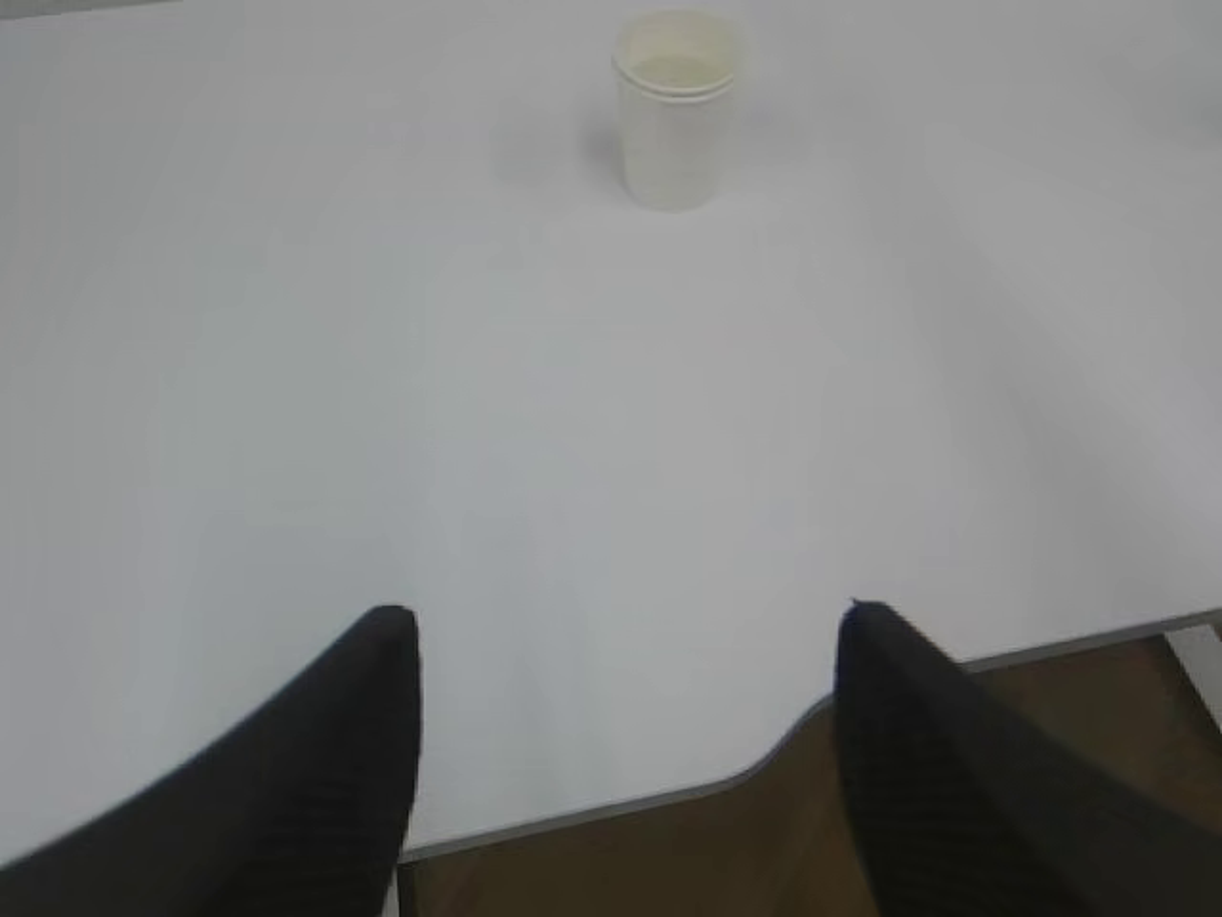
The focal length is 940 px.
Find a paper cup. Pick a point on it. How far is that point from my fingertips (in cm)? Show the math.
Where the fingertips would meet: pixel (628, 675), depth ≈ 12.0 cm
Paper cup: pixel (676, 107), depth ≈ 47.4 cm
Forward = object depth − fingertip depth = 47.4 − 12.0 = 35.4 cm
Right of the fingertips ≈ 3.1 cm
Down from the fingertips ≈ -19.3 cm
Distance = √(forward² + right² + down²) = √(35.4² + 3.1² + (-19.3)²) = 40.4 cm
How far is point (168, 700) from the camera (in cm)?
36.3
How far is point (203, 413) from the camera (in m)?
0.444
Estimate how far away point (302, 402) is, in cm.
44.8
